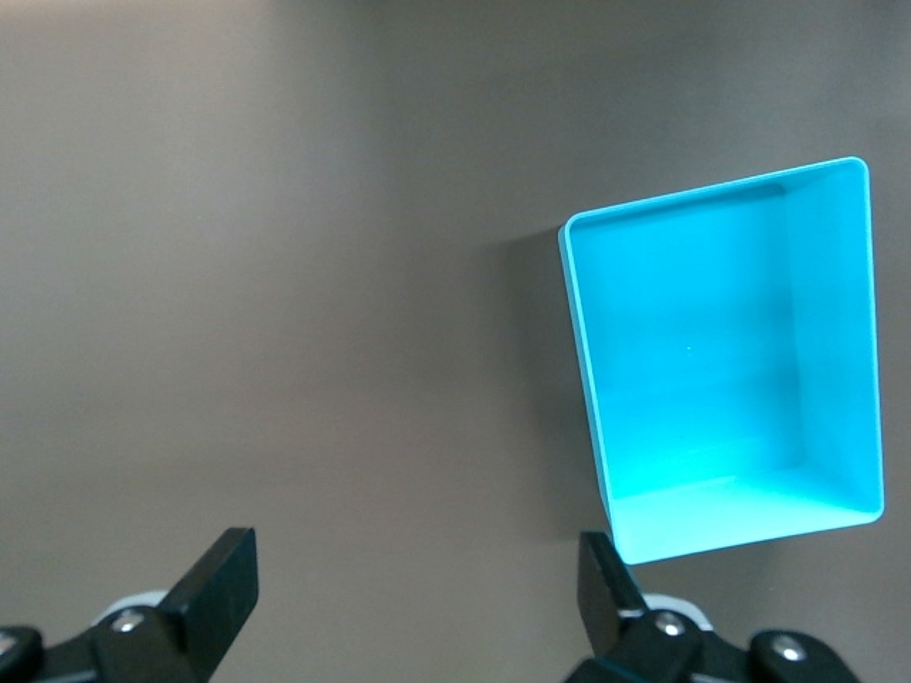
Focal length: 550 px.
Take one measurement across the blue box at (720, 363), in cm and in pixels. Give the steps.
True size ≈ 24.0 cm
Edge pixels: (584, 386), (874, 339)
Size in the image = sqrt((874 - 584)^2 + (386 - 339)^2) = 294 px
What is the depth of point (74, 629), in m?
0.618
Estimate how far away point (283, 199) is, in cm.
52.9
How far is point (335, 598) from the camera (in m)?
0.611
